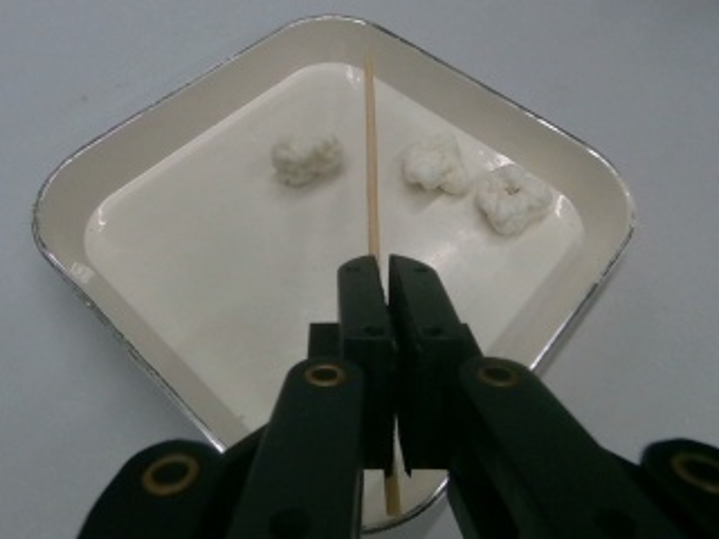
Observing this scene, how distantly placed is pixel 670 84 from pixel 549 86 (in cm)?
5.5

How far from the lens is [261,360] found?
5.52 inches

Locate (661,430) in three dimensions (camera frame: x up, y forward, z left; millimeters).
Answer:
(-45, 141, -85)

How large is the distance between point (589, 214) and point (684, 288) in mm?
38

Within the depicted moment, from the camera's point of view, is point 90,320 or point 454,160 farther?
point 454,160

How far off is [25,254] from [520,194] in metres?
0.165

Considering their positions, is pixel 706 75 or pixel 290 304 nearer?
pixel 290 304

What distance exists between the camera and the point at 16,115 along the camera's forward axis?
0.183 metres

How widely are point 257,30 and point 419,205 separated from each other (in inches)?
4.75

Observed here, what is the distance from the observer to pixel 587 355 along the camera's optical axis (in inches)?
5.94

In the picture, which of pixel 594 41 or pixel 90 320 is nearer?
pixel 90 320

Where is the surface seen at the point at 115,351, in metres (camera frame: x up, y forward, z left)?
(-0.024, 0.139, 0.072)

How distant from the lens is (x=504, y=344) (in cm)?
14.8

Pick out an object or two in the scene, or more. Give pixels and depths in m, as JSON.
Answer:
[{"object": "thin wooden skewer", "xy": [371, 158], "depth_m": 0.181}, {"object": "white tray", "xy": [68, 212], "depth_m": 0.151}]

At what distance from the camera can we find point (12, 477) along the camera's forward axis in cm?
12.1

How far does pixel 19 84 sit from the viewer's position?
19.2 cm

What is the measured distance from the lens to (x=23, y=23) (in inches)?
8.35

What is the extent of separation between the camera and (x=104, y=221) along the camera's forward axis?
0.159 meters
